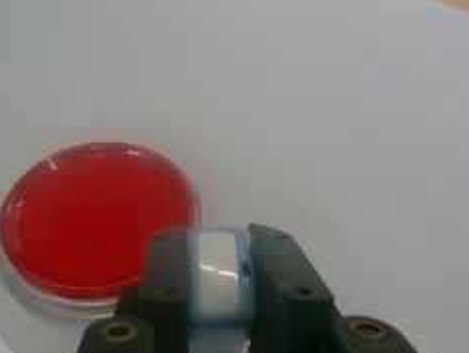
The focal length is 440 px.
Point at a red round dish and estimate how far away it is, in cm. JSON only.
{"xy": [105, 193], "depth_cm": 17.8}
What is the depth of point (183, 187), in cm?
17.4
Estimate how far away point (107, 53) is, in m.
0.26
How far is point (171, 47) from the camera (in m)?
0.26
